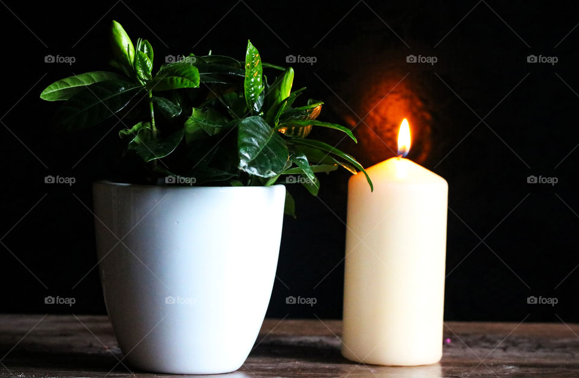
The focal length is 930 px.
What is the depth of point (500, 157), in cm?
75.6
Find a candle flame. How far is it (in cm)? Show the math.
Pixel: (404, 138)
Endpoints: (403, 157), (405, 118)
Span in the image = sqrt((405 - 403)^2 + (157 - 118)^2) = 39 px
Physical span ≈ 2.7 cm
Distance from the camera = focal length * physical span / span in the image = 930 * 2.7 / 39 = 64.4 cm
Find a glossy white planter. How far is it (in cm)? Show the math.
Pixel: (187, 270)
Endpoints: (181, 372), (190, 187)
Span in the image = sqrt((190 - 181)^2 + (372 - 187)^2) = 185 px
Physical span ≈ 11.0 cm
Distance from the camera = focal length * physical span / span in the image = 930 * 11.0 / 185 = 55.3 cm
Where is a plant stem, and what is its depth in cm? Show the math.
Pixel: (152, 126)
Endpoints: (151, 90), (154, 169)
Span in the image = sqrt((154 - 151)^2 + (169 - 90)^2) = 79 px
Physical span ≈ 4.8 cm
Distance from the camera = focal length * physical span / span in the image = 930 * 4.8 / 79 = 56.5 cm
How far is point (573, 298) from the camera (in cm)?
75.9
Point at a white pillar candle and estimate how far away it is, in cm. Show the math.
Pixel: (395, 264)
Endpoints: (390, 363), (404, 119)
Span in the image = sqrt((404 - 390)^2 + (363 - 119)^2) = 244 px
Physical span ≈ 15.9 cm
Distance from the camera = focal length * physical span / span in the image = 930 * 15.9 / 244 = 60.6 cm
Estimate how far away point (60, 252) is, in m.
0.741
